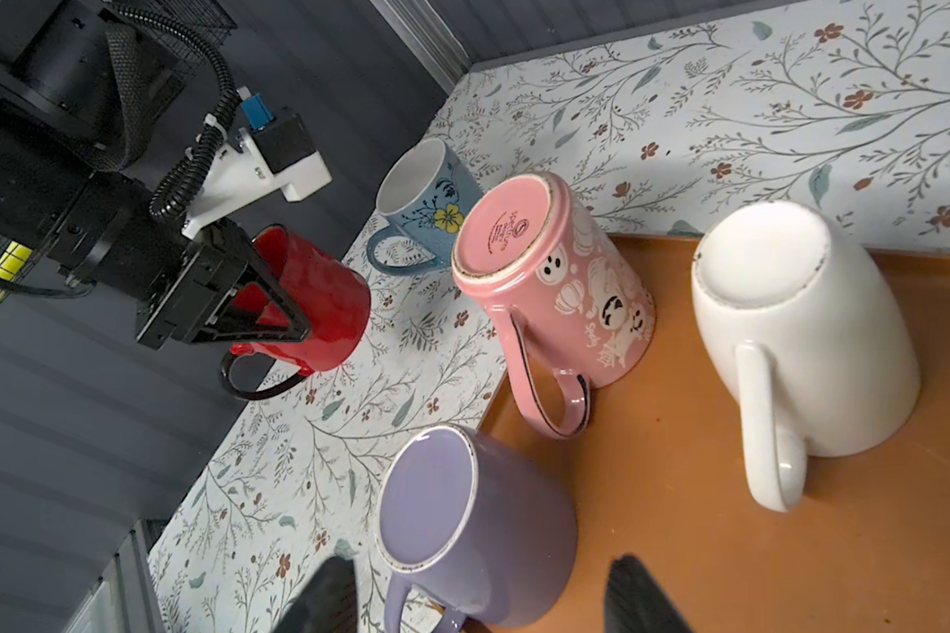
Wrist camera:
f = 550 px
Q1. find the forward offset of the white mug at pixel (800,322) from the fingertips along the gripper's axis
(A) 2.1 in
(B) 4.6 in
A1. (B) 4.6 in

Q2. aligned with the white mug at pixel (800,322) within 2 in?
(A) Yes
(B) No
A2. (B) No

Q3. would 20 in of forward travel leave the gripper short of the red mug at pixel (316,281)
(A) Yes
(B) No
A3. (B) No

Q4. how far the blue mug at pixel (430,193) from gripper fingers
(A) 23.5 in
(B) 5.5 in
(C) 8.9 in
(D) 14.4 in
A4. (D) 14.4 in

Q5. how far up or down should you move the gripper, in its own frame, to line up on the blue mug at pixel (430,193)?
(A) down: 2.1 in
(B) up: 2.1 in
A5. (A) down: 2.1 in

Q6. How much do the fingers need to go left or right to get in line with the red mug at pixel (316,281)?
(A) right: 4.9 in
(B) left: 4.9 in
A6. (B) left: 4.9 in

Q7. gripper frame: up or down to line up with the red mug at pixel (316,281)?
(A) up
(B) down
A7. (B) down

